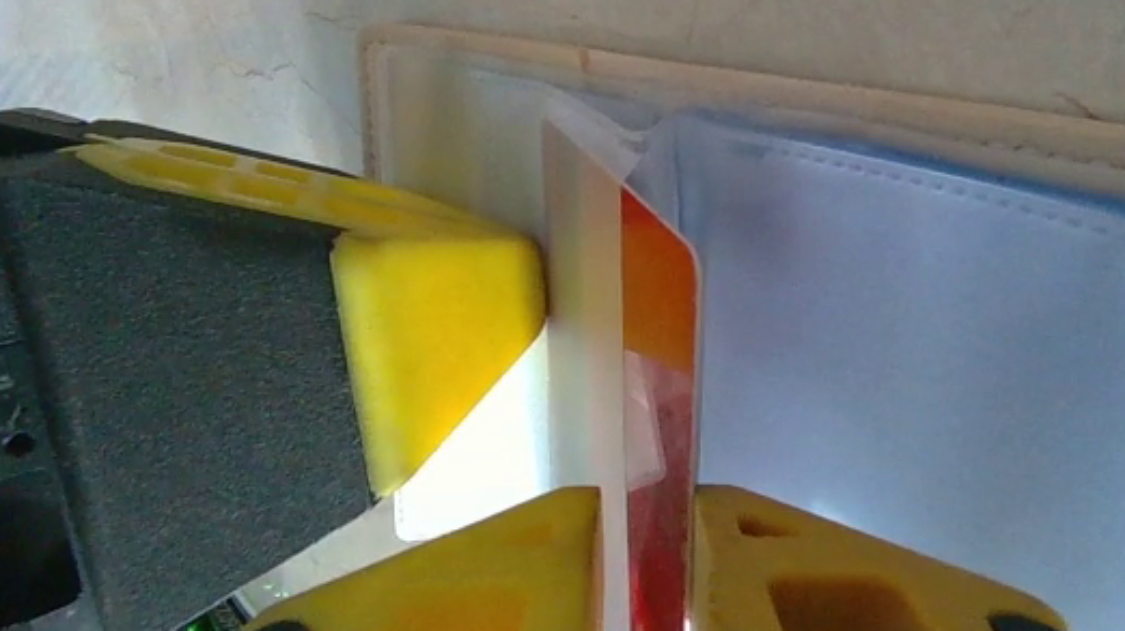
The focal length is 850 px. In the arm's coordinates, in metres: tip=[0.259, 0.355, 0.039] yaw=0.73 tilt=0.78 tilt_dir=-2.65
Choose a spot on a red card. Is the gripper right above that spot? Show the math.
Red card: at (662, 319)
Going straight down, the gripper lands at: (744, 464)
Error right in the picture ≈ -0.007 m
Error up in the picture ≈ 0.020 m
Picture right, in the arm's axes = (cos(yaw), sin(yaw)) = (cos(0.73), sin(0.73)) = (0.745, 0.667)
Picture up, in the arm's axes = (-sin(yaw), cos(yaw)) = (-0.667, 0.745)
Move = error right × picture right + error up × picture up = -0.007 × (0.745, 0.667) + 0.020 × (-0.667, 0.745) = (-0.019, 0.010) m
Target = tip + move = (0.259, 0.355) + (-0.019, 0.010) = (0.240, 0.365) m
Length of the move = √((-0.019)² + 0.010²) = 0.021 m
Lined up (within 0.02 m)? 0.021 ≥ 0.02, so no
